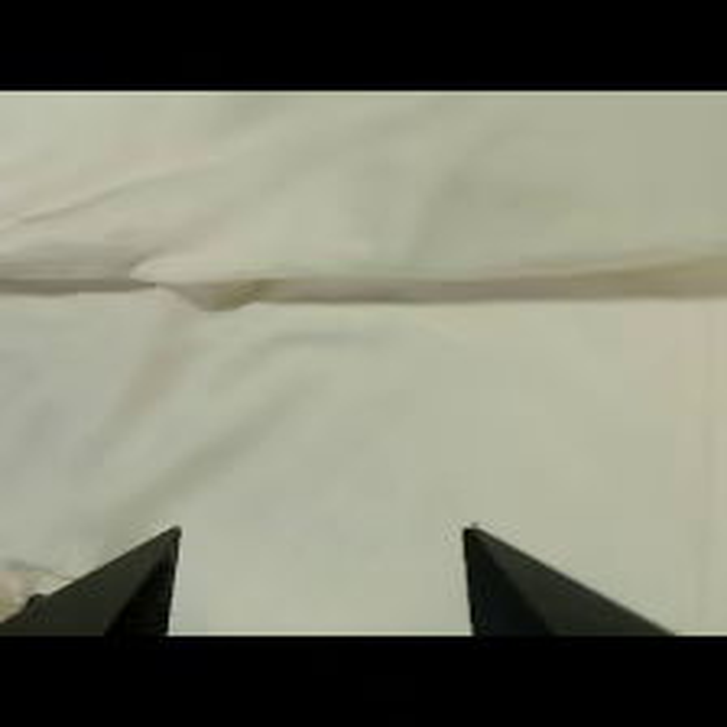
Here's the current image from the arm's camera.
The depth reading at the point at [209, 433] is 35.2 centimetres.
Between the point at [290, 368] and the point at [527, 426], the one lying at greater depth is the point at [290, 368].
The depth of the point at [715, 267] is 21.2 centimetres.
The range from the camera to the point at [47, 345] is 41.2 centimetres.
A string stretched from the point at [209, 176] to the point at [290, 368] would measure 8.7 centimetres.
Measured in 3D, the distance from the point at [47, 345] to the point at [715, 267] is 32.9 centimetres.
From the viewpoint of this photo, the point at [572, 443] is 24.9 centimetres away.
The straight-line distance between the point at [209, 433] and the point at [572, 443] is 17.1 centimetres.
